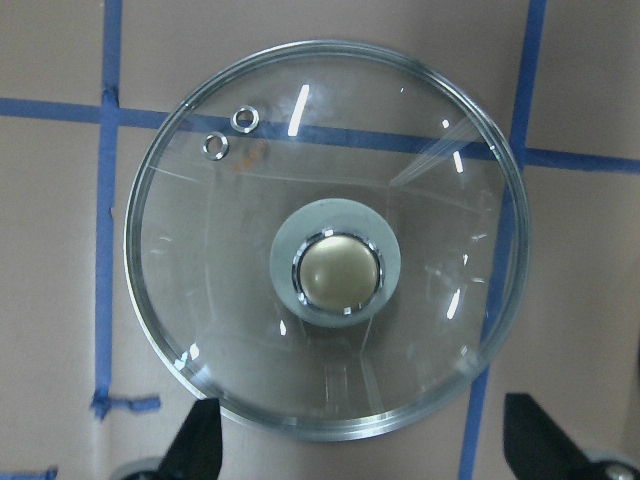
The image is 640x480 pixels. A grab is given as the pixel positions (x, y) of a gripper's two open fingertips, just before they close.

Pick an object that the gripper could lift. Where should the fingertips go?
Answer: [[325, 179], [343, 336]]

